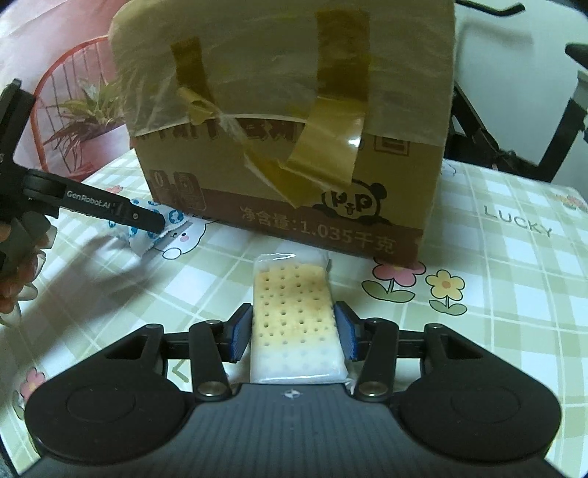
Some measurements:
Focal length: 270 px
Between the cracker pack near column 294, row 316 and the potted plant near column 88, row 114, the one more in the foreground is the cracker pack.
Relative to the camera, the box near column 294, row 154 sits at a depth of 11.7 centimeters.
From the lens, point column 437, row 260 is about 19.2 centimeters away.
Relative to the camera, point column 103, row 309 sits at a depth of 18.5 centimeters.
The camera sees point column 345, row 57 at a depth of 11.8 centimeters.
